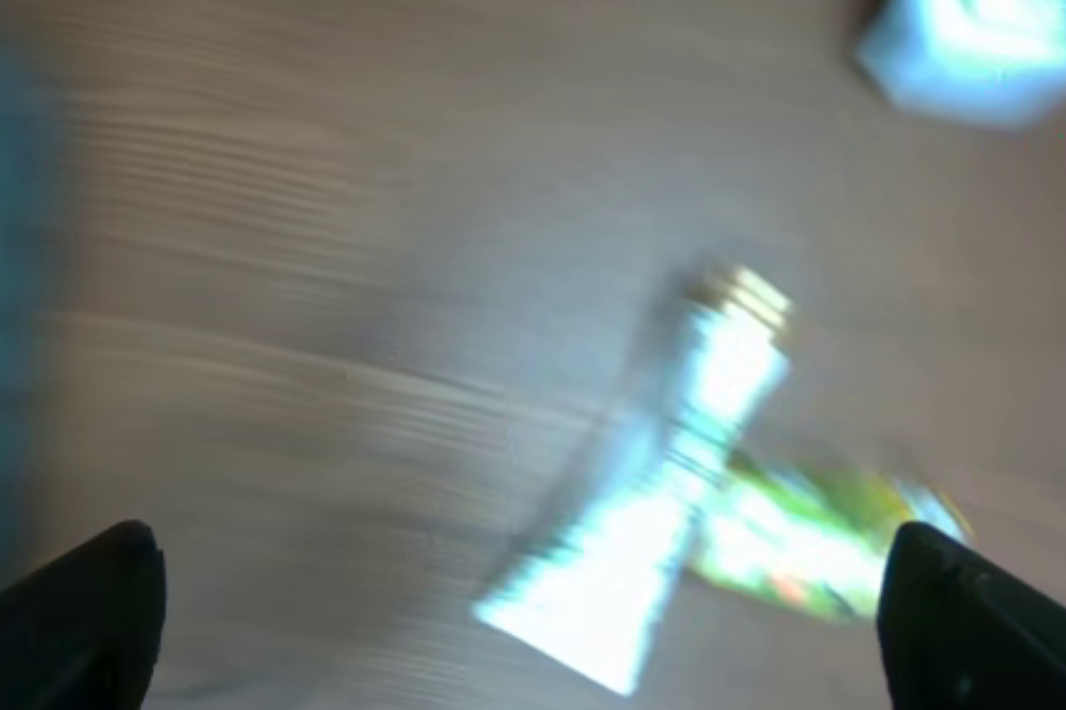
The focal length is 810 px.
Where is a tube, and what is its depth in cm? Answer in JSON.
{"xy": [579, 599], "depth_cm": 39.3}
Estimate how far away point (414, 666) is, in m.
0.40
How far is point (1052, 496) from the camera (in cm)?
44.2
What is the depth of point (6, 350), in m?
0.41
